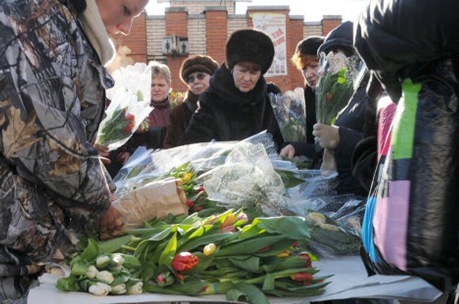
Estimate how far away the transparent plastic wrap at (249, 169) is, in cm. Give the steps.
Endpoints: (203, 184), (284, 184)
Actual size ≈ 31.9 cm
Size in the image = 284 − 203 = 81 px
Focal length ≈ 580 px
Distance from the camera = focal length × actual size ÷ size in the image = 580 × 31.9 ÷ 81 = 228.4 cm
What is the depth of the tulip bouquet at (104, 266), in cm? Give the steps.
Endpoints: (57, 280), (142, 291)
Actual size ≈ 25.4 cm
Size in the image = √((142 − 57)² + (291 − 280)²) = 86 px
Distance from the camera = focal length × actual size ÷ size in the image = 580 × 25.4 ÷ 86 = 171.3 cm
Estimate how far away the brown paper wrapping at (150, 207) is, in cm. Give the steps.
Endpoints: (118, 212), (184, 193)
Actual size ≈ 25.5 cm
Size in the image = √((184 − 118)² + (212 − 193)²) = 69 px
Distance from the camera = focal length × actual size ÷ size in the image = 580 × 25.5 ÷ 69 = 214.3 cm
